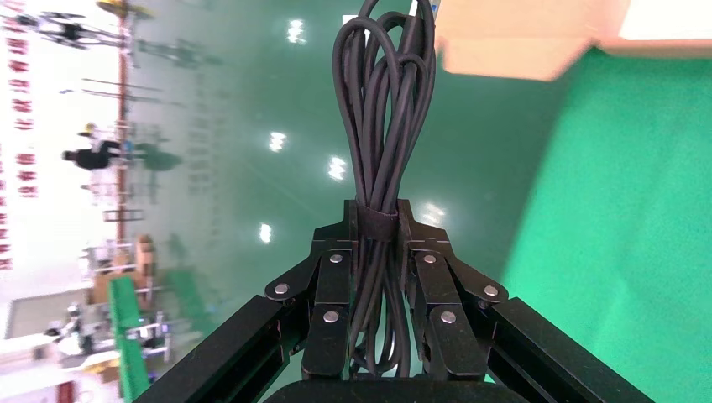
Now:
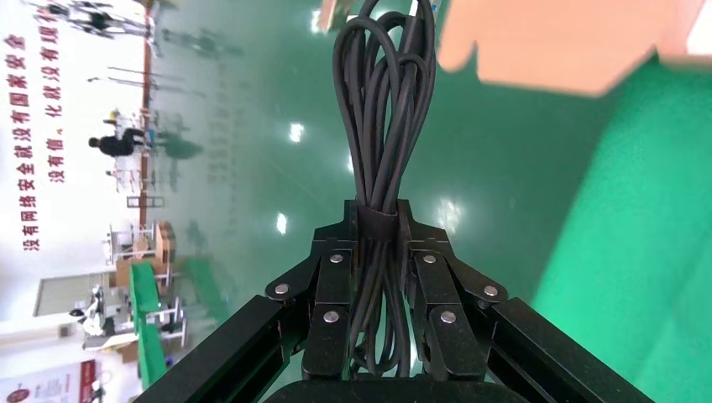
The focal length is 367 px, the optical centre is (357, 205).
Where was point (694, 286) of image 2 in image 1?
[637, 252]
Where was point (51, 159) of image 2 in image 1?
[23, 175]
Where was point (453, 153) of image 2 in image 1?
[426, 146]
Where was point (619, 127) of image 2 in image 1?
[569, 114]
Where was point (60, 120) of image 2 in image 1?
[31, 134]
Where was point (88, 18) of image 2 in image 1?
[60, 29]
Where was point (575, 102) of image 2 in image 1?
[531, 94]
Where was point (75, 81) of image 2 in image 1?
[46, 93]
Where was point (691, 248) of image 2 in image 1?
[633, 219]
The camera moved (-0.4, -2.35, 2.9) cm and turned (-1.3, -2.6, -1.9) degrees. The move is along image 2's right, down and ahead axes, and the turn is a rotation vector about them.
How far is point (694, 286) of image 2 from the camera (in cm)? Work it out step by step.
Match in image 1: (637, 252)
Lens distortion: small
Without the rotation = (637, 252) rotated by (1.3, 2.6, 1.9) degrees = (662, 255)
Disparity in x = 662 - 694 = -32 px
Pixels from centre = 662 - 357 = 305 px
Depth = (focal length · move right - pixels from centre · move ahead) / disparity = (367 · (-0.4) - 305 · 2.9) / (-32) = (-146.8 - 884.5) / (-32) = -1031.3 / (-32) = 32.2 cm
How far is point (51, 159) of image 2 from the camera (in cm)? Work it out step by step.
Match in image 1: (23, 175)
Lens distortion: small
Without the rotation = (23, 175) rotated by (1.3, 2.6, 1.9) degrees = (53, 158)
Disparity in x = 53 - 51 = 2 px, too small to triangulate
Depth by eye ≈ 436.3 cm
